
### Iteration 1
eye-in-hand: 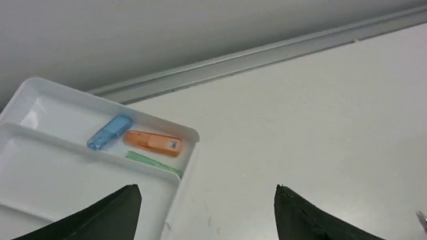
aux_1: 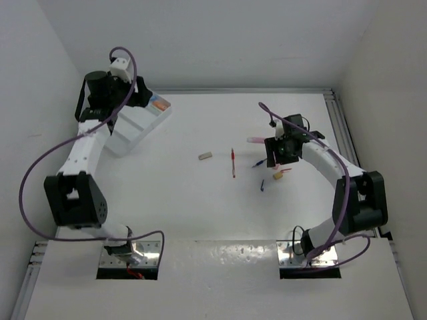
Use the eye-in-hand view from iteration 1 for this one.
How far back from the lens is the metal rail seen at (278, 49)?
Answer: 57.0cm

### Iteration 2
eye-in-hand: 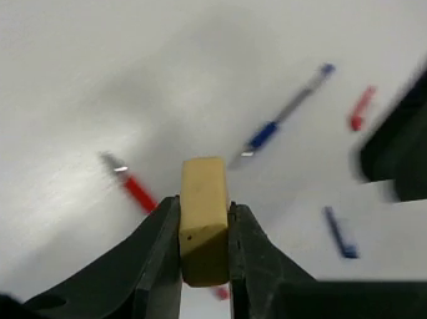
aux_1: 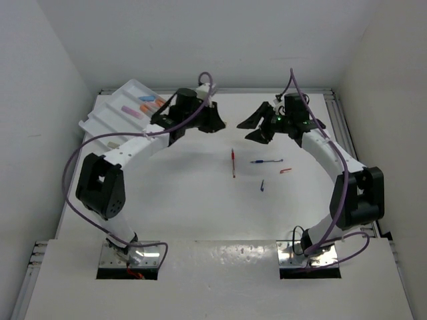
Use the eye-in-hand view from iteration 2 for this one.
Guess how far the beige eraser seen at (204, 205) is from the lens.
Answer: 12.9cm
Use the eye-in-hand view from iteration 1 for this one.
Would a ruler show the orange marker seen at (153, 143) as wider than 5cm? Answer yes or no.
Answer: no
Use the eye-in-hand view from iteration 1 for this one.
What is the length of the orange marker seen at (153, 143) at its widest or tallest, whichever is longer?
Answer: 8.8cm
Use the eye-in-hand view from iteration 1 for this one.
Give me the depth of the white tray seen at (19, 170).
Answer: 42.2cm
